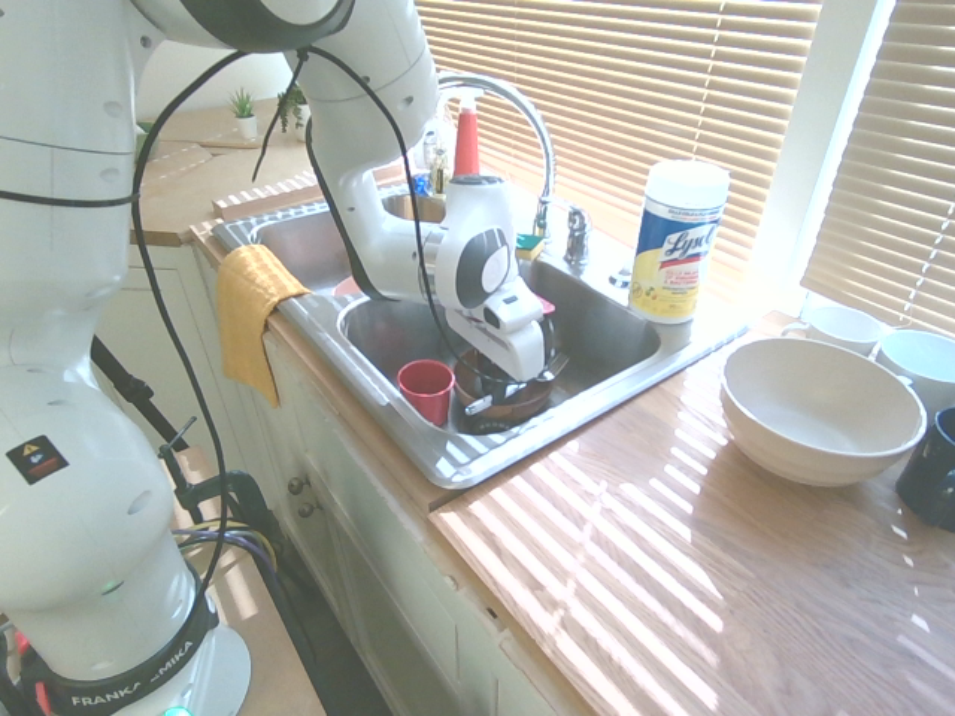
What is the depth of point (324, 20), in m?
0.32
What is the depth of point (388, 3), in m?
0.41
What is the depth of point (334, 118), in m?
0.47
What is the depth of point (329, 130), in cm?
49.4
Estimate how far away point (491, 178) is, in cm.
69.1
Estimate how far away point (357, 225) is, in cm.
63.3
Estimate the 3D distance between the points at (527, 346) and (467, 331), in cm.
13.4
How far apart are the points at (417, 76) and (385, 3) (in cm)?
5.8
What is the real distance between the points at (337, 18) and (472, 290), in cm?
34.5
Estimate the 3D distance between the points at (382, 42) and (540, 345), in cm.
42.3
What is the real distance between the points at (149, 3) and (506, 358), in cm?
54.1
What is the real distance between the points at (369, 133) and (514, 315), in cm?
31.5
